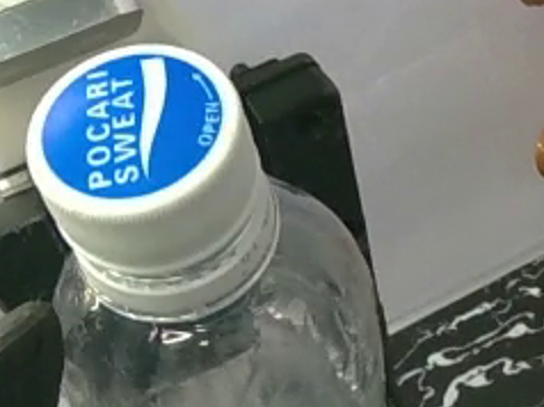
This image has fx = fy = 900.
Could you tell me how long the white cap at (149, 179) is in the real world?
Best guess, 4.0 centimetres.

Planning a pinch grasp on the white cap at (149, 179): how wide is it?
2.7 centimetres, roughly.

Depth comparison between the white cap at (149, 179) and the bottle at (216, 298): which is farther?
The bottle is the more distant one.

